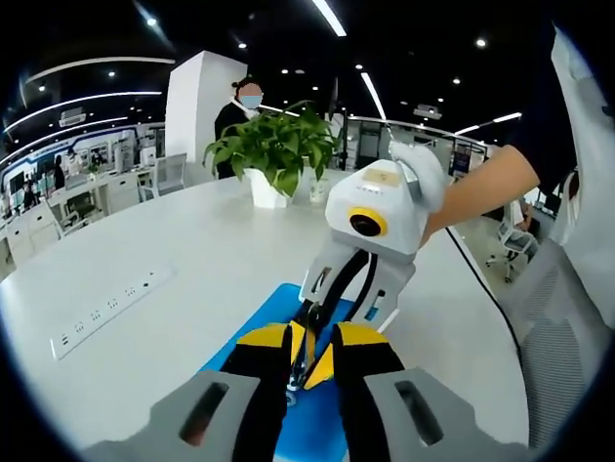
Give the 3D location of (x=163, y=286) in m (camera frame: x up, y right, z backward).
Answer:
(-0.090, -0.235, -0.268)

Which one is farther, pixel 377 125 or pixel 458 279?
pixel 377 125

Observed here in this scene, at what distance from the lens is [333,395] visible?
149 millimetres

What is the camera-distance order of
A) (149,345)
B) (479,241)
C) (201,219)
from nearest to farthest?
1. (149,345)
2. (201,219)
3. (479,241)

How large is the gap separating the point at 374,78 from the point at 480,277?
177.10 inches

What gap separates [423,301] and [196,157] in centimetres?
314.8

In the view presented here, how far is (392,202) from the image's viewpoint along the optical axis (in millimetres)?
116

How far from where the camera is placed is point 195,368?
0.521 feet

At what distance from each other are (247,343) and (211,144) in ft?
2.014

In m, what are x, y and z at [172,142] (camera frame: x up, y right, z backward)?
(1.463, -2.232, -2.633)

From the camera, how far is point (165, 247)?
38.1 centimetres

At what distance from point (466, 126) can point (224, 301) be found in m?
6.398

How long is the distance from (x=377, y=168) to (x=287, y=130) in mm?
441

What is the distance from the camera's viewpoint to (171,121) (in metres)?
2.517

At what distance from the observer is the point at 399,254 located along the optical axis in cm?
14.4

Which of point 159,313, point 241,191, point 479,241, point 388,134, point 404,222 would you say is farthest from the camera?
point 388,134

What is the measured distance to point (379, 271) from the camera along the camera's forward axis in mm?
157

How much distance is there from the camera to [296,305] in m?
0.233

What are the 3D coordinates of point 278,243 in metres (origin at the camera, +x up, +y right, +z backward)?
(-0.027, -0.062, -0.439)

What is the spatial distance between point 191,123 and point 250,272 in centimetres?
306.9

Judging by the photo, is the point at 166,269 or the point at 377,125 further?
the point at 377,125

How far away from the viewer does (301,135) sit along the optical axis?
52.6 cm

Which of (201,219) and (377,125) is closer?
(201,219)
